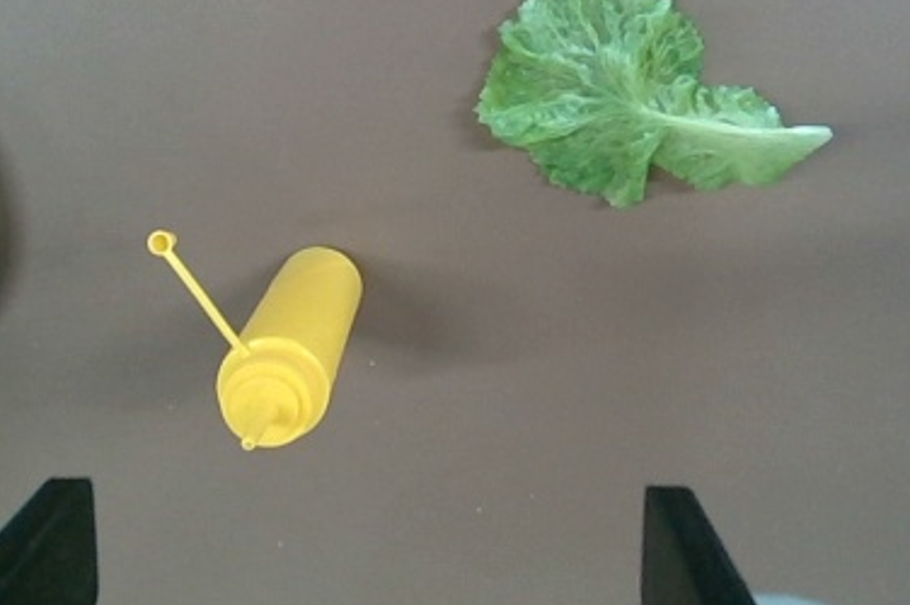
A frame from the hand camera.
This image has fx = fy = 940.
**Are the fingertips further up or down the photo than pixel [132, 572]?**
In the photo, the fingertips appear further up.

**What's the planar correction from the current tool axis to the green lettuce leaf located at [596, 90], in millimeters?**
The alignment correction needed for the green lettuce leaf located at [596, 90] in the gripper frame is 95 mm right and 61 mm up.

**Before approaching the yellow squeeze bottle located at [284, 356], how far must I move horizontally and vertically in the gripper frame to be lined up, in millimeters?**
The alignment correction needed for the yellow squeeze bottle located at [284, 356] in the gripper frame is 51 mm left and 45 mm down.

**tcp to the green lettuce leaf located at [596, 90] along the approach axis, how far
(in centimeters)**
33.0 cm forward.

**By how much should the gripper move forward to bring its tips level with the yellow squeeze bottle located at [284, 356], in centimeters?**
About 21.9 cm along the axis.

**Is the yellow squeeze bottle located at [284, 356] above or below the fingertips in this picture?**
In the picture, the yellow squeeze bottle located at [284, 356] is above the fingertips.

